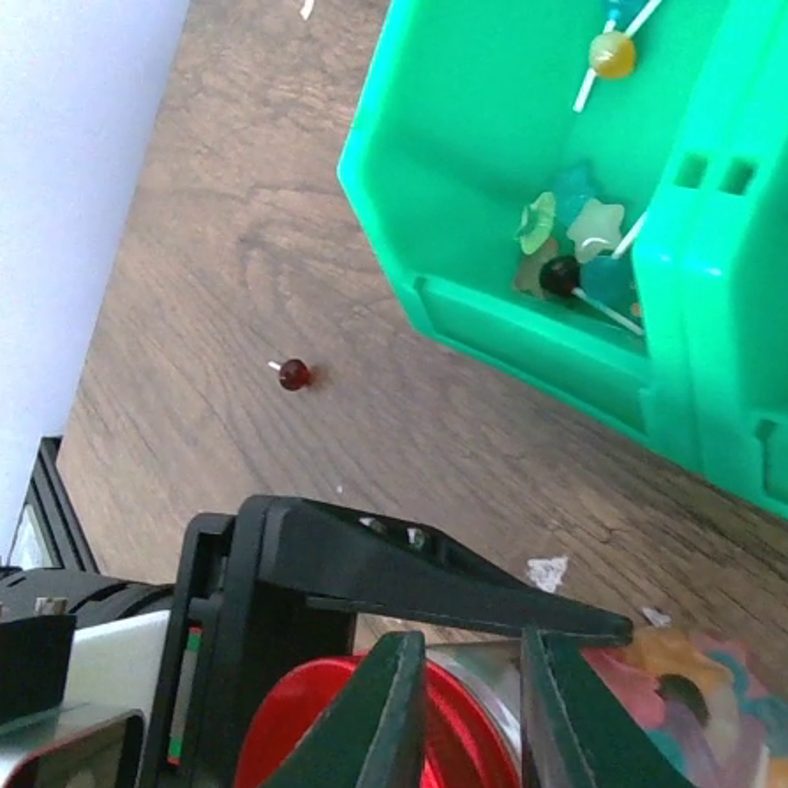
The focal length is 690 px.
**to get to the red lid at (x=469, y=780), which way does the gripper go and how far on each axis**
Left: 0 mm, down: 14 mm, back: 6 mm.

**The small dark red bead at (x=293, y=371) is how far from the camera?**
339 mm.

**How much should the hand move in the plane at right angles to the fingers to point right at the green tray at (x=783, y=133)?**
Right: 51 mm, up: 67 mm.

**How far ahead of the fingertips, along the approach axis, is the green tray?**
51 mm.

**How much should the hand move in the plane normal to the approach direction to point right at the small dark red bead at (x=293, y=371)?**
Left: 87 mm, down: 49 mm.

